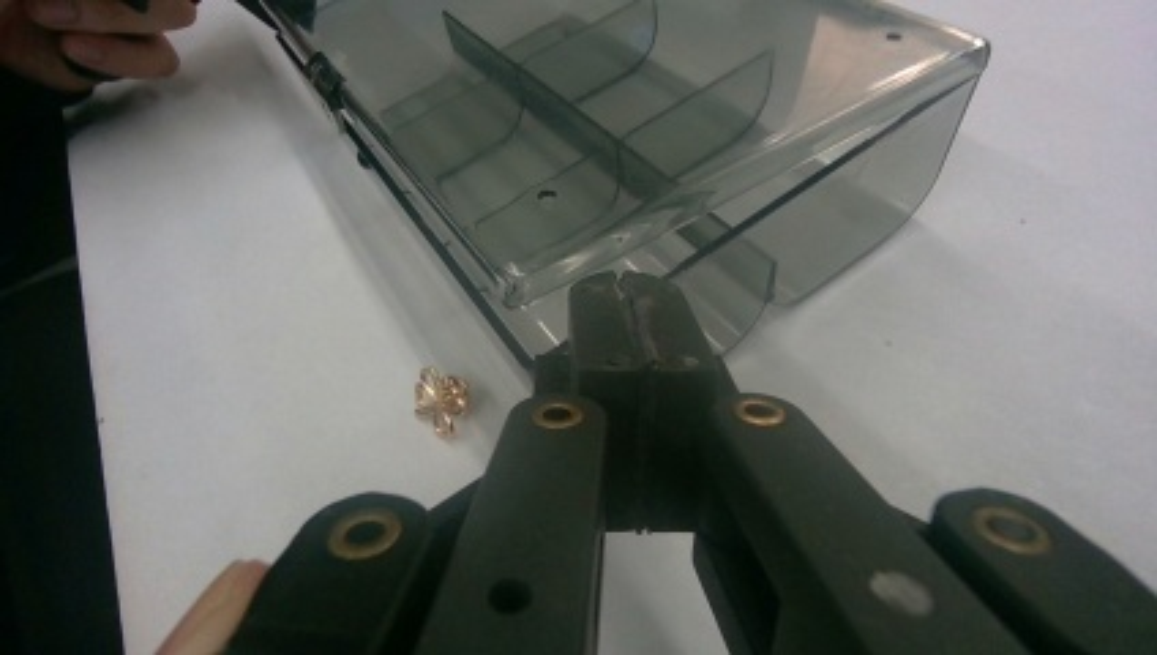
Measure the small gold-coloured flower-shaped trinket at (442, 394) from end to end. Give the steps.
Physical size ≈ 1.3 cm
Edge pixels: (431, 424), (450, 375)
Apparent size = √((450 - 431)² + (424 - 375)²) = 53 px
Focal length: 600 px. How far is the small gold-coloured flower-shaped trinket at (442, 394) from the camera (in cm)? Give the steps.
Distance from the camera = focal length × physical size / apparent size = 600 × 1.3 / 53 = 14.7 cm
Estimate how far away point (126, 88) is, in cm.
30.5
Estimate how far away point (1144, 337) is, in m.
0.136
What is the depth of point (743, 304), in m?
0.142
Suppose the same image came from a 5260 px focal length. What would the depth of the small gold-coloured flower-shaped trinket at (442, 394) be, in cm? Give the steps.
Distance from the camera = focal length × physical size / apparent size = 5260 × 1.3 / 53 = 129.0 cm
